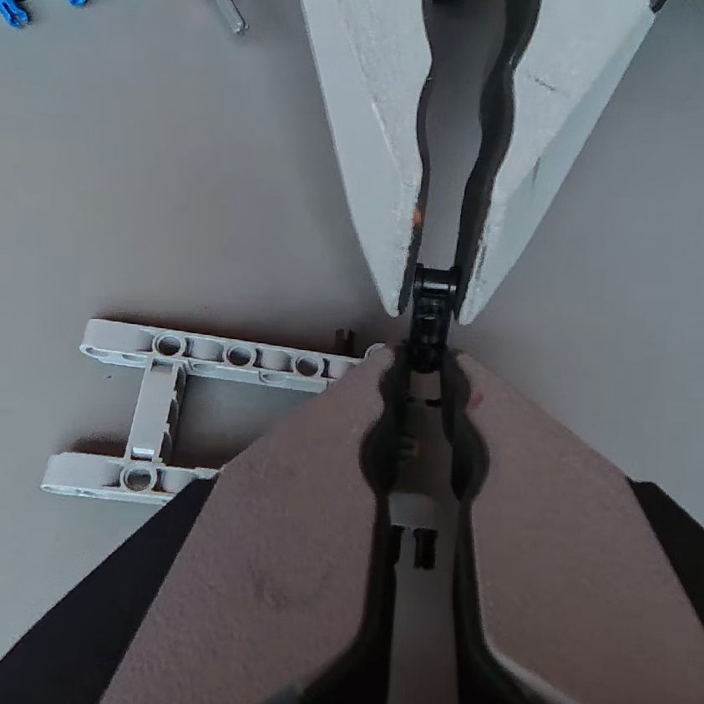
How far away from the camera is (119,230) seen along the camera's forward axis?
0.595 ft

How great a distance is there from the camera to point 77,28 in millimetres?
199

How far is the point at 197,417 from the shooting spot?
16.8 centimetres

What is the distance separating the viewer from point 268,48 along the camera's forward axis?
20.9 cm

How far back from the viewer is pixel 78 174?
0.605ft

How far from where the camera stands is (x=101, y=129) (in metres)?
0.190

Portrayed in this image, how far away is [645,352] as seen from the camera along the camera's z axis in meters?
0.199
